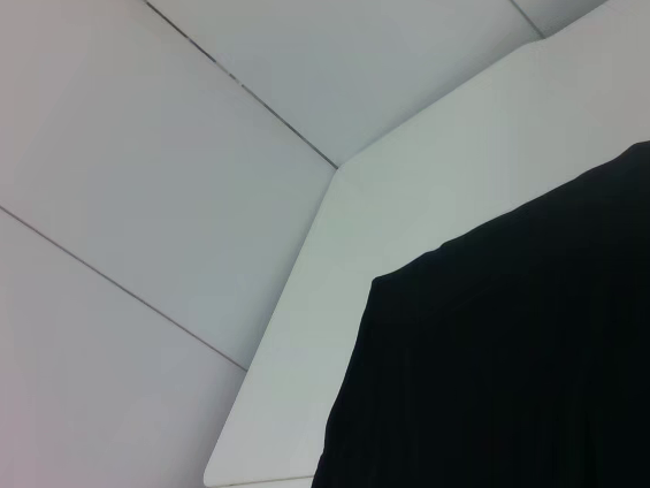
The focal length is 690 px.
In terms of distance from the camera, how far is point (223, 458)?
0.84m

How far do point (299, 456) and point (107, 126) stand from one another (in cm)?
50.2

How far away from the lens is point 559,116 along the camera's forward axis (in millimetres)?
724

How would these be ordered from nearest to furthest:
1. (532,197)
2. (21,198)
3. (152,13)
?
(532,197), (21,198), (152,13)

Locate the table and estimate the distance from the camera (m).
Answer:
[320, 326], 0.853 m

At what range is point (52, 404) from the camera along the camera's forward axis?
31.69 inches

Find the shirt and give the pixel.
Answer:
(514, 372)

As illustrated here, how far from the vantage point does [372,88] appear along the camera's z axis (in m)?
1.02

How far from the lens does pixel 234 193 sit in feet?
3.34

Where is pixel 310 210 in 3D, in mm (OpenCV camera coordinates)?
(-24, -53, 1094)

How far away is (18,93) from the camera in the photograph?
863mm

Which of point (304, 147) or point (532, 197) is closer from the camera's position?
point (532, 197)

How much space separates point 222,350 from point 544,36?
59.2 cm

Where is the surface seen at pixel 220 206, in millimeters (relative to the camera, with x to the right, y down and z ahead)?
(-150, -54, 999)

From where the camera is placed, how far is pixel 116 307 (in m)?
0.88

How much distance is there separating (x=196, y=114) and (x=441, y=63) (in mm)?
353

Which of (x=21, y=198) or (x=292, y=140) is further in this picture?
(x=292, y=140)

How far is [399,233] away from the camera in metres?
0.84

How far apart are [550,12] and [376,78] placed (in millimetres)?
245
